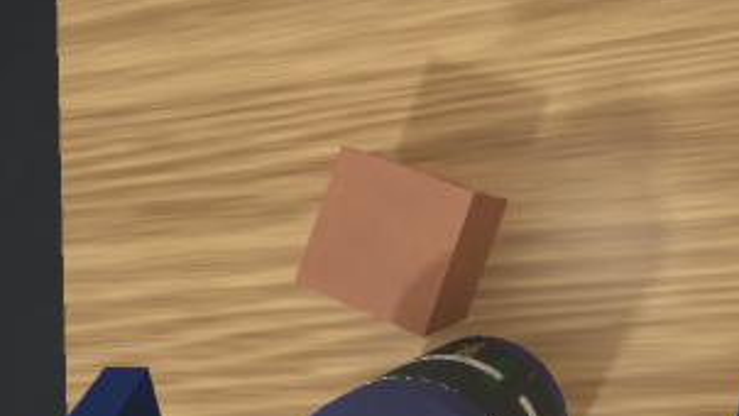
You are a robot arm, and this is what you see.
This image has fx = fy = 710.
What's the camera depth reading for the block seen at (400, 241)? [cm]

In this image, the depth of the block seen at (400, 241) is roughly 21.4 centimeters.

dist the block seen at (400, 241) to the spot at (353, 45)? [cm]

The spot at (353, 45) lies at a distance from the block seen at (400, 241) of about 9.5 centimeters.

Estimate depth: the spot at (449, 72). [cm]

The distance between the lens and the spot at (449, 72) is 25.7 centimeters.

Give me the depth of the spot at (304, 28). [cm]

Measured from the camera, the spot at (304, 28) is 28.2 centimeters away.

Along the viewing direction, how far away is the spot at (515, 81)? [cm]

Looking through the camera, the spot at (515, 81) is about 24.7 centimeters away.

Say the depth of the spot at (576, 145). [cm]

Relative to the camera, the spot at (576, 145) sits at a depth of 23.7 centimeters.

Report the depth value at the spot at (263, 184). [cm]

From the lens, the spot at (263, 184) is about 28.7 centimeters away.

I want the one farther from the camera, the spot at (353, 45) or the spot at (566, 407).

Of the spot at (353, 45) and the spot at (566, 407), the one sitting further away is the spot at (353, 45).

